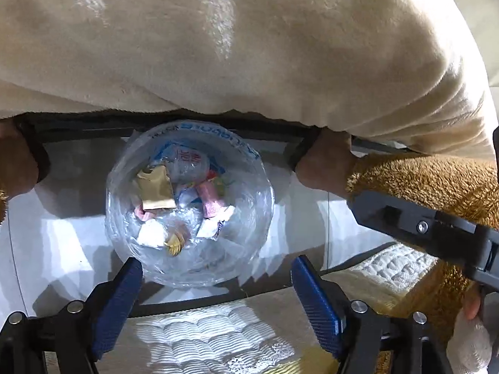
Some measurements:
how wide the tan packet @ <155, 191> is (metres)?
About 0.058 metres

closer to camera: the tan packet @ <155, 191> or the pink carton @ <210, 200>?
The tan packet

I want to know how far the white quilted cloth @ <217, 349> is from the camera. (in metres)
About 0.258 metres

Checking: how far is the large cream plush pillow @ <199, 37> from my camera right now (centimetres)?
About 7.1 centimetres

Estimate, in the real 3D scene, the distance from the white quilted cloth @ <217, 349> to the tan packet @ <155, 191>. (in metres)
About 0.259 metres

